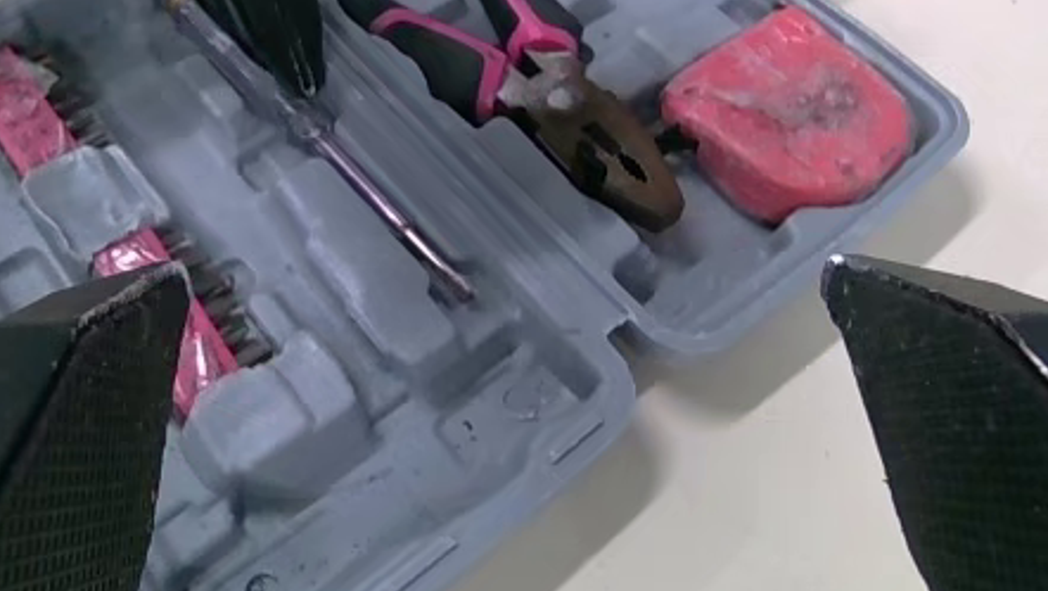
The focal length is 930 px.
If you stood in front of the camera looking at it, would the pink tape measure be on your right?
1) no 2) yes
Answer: 1)
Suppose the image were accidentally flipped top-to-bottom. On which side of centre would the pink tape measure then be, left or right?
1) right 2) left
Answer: 1)
